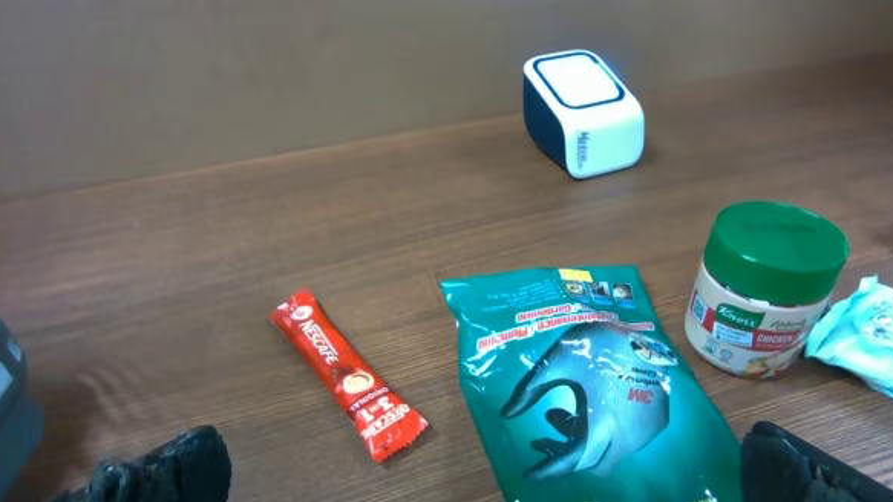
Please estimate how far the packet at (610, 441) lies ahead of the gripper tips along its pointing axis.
Around 0.113 meters forward.
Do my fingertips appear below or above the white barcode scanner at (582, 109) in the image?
The fingertips appear below the white barcode scanner at (582, 109) in the image.
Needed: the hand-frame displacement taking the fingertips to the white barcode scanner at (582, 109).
Go 0.090 meters right, 0.009 meters up and 0.418 meters forward.
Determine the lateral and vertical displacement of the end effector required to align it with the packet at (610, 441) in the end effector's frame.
Aligning the claw with the packet at (610, 441) in the end effector's frame takes 0.061 meters right and 0.108 meters down.
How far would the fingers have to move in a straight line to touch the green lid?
The gap is 0.224 meters.
